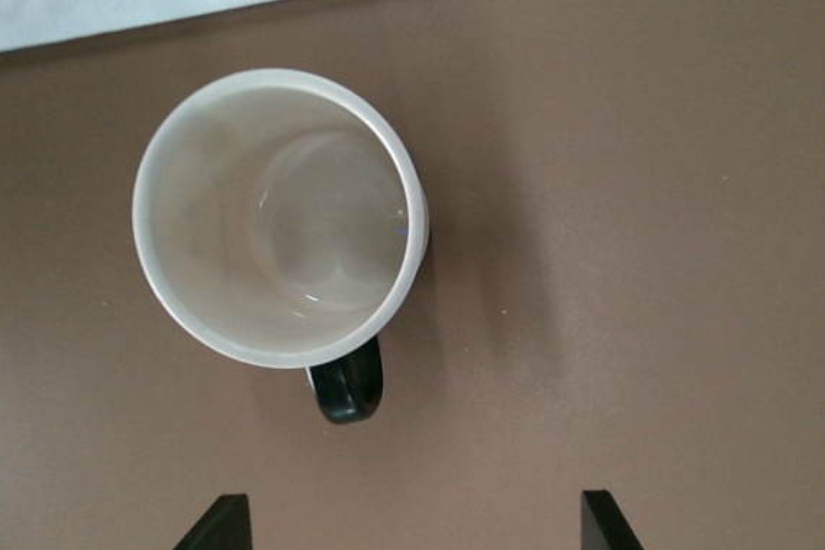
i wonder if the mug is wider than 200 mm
no
